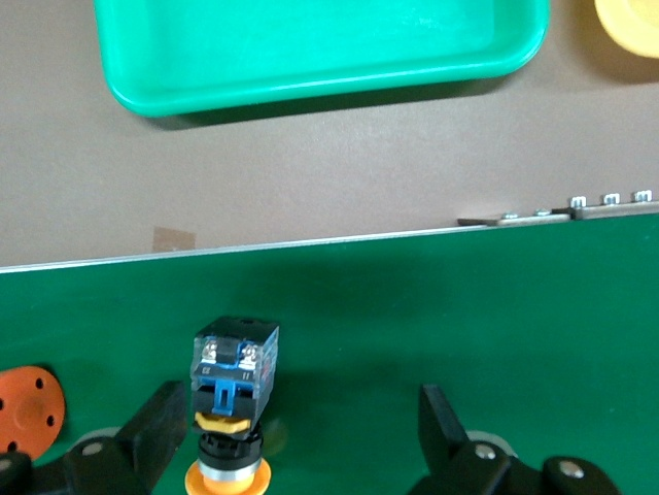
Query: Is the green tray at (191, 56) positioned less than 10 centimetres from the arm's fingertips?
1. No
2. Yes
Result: 1.
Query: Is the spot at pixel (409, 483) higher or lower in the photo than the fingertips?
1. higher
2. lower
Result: 2.
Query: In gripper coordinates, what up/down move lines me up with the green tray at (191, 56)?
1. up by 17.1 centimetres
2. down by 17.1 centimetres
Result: 1.
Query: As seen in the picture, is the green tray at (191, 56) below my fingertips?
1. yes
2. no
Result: 2.
